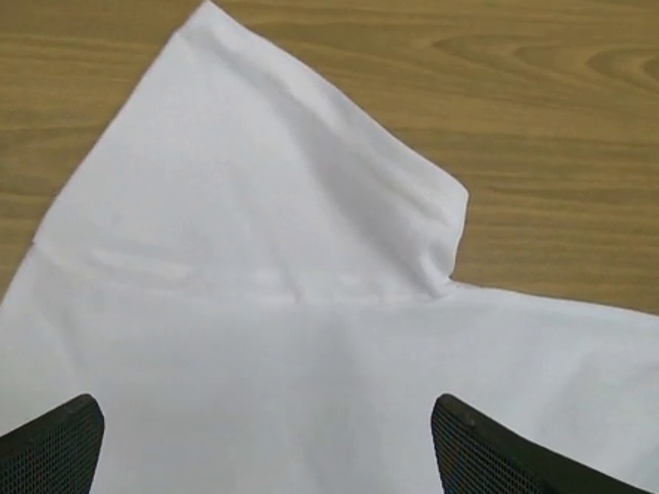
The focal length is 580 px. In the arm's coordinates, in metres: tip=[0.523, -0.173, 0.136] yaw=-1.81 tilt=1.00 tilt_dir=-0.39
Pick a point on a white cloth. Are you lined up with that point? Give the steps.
White cloth: at (232, 276)
Going straight down, the gripper lands at: (216, 403)
Gap right in the image ≈ 0.006 m
Gap up in the image ≈ 0.058 m
Image right, in the arm's axes = (cos(yaw), sin(yaw)) = (cos(-1.81), sin(-1.81)) = (-0.237, -0.972)
Image up, in the arm's axes = (-sin(yaw), cos(yaw)) = (0.972, -0.237)
Move = gap right · image right + gap up · image up = 0.006 · (-0.237, -0.972) + 0.058 · (0.972, -0.237) = (0.055, -0.020) m
Target = tip + move = (0.523, -0.173) + (0.055, -0.020) = (0.578, -0.193) m
Length of the move = √(0.055² + (-0.020)²) = 0.059 m
Lined up (within 0.02 m)? 0.059 ≥ 0.02, so no
